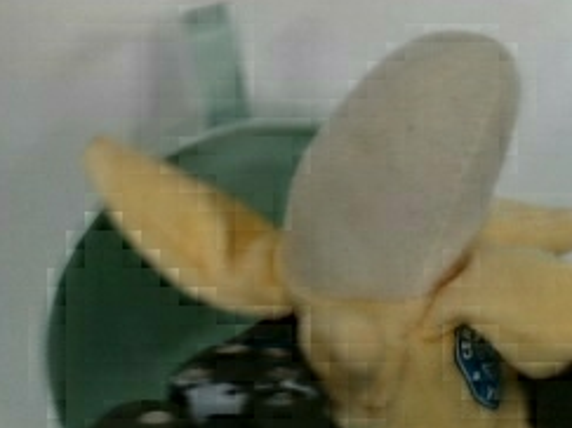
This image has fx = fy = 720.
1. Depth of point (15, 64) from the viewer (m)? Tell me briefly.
Estimated at 0.275 metres.
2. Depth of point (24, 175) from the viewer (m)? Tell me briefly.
Estimated at 0.265 metres.
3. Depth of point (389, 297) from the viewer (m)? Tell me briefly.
Estimated at 0.147 metres.
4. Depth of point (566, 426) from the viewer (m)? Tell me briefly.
Estimated at 0.139 metres.
